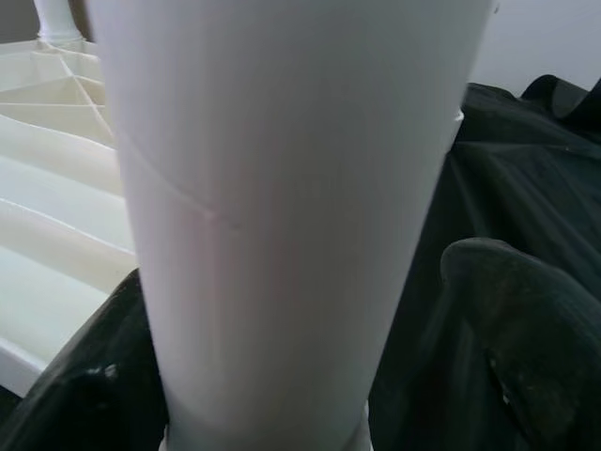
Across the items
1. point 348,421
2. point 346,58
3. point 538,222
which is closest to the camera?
point 346,58

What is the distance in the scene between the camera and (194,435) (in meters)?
0.062

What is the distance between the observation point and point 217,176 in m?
0.048

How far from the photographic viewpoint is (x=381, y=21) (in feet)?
0.128

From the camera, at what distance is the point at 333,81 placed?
0.041 metres

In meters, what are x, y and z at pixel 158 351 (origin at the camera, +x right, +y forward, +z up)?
(-0.023, 0.061, -0.021)

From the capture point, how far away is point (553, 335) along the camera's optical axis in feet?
0.203

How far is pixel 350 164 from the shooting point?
4.6cm

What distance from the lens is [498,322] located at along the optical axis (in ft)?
0.236

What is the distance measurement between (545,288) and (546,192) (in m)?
0.262

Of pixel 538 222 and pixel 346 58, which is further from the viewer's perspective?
pixel 538 222

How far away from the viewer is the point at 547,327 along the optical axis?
0.207 ft

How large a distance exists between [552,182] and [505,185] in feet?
0.158

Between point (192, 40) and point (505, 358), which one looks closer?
point (192, 40)

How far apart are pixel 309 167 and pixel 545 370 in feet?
0.172

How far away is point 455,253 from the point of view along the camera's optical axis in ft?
0.294

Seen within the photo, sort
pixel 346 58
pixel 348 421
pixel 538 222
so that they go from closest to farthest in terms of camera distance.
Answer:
pixel 346 58 → pixel 348 421 → pixel 538 222

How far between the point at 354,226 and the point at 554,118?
0.484 meters

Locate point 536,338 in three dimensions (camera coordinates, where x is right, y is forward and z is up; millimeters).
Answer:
(40, 64, -20)

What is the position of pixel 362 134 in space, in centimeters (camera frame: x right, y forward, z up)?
(0.7, 4.4, 1.0)

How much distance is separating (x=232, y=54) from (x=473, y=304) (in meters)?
0.067

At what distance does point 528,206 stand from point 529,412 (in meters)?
0.234
